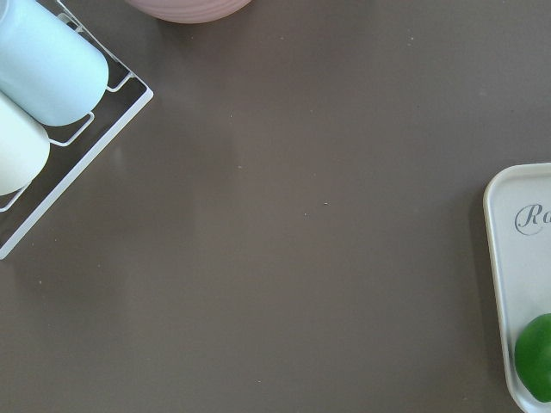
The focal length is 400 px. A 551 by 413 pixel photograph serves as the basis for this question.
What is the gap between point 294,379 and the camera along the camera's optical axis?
0.36m

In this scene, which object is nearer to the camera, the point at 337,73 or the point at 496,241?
the point at 496,241

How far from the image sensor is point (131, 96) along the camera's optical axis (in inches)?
15.75

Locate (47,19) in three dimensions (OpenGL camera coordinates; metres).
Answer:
(-0.159, 0.132, -0.278)

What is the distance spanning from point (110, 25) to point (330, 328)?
0.38 meters

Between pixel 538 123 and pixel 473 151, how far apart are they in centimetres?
6.6

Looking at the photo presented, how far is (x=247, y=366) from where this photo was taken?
365mm

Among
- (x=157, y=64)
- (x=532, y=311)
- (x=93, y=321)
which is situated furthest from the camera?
(x=157, y=64)

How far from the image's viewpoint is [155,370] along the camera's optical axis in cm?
37.0

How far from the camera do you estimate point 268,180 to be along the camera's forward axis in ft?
1.26

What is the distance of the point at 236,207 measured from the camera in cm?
38.4

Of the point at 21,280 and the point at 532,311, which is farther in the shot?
the point at 21,280

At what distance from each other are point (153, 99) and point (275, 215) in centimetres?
17.0

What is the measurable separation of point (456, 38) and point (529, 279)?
0.24m

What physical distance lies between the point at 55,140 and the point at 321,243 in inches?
11.04

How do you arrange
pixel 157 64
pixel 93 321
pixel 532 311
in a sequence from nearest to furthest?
pixel 532 311 → pixel 93 321 → pixel 157 64

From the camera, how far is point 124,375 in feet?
1.22

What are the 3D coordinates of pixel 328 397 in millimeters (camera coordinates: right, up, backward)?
(47, -168, -357)

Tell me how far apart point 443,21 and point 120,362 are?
0.45 meters

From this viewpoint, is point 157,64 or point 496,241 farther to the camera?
point 157,64

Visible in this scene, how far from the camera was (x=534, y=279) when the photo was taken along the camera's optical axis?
1.165 feet

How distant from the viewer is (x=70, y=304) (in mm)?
383

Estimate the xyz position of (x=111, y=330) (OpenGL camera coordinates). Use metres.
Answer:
(-0.155, -0.115, -0.377)
